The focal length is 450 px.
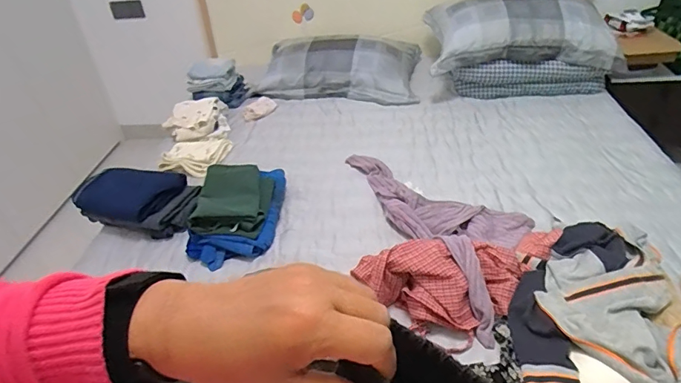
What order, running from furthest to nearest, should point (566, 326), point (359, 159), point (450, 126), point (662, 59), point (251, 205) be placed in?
1. point (662, 59)
2. point (450, 126)
3. point (359, 159)
4. point (251, 205)
5. point (566, 326)

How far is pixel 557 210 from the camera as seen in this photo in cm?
127.5

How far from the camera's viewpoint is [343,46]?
193.6 cm

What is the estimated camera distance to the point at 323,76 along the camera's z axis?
1.928 meters

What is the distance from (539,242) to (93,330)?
104.1 centimetres

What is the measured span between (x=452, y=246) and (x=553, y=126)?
897 millimetres

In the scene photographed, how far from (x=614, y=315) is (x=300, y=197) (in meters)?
0.886

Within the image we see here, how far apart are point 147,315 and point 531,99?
186.4 cm

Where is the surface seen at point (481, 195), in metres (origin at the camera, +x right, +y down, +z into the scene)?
(0.426, 0.012, 1.361)

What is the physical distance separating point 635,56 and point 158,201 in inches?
75.13

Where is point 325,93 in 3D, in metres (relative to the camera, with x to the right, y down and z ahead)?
(-0.067, -0.428, 1.964)

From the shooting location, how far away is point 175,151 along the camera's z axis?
1677 mm

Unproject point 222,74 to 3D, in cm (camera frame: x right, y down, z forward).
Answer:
(-52.7, -52.0, 200.5)

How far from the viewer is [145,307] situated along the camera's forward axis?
0.248 meters

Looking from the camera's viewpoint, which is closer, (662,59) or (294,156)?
(294,156)

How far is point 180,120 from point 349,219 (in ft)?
2.756

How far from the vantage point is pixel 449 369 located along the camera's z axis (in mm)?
234

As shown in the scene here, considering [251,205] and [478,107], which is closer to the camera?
[251,205]

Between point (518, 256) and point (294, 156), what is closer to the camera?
point (518, 256)

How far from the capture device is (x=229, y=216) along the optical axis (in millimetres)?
1208

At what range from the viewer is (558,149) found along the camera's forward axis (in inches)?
60.21

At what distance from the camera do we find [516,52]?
175.2 cm

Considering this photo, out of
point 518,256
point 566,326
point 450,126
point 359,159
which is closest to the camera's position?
point 566,326
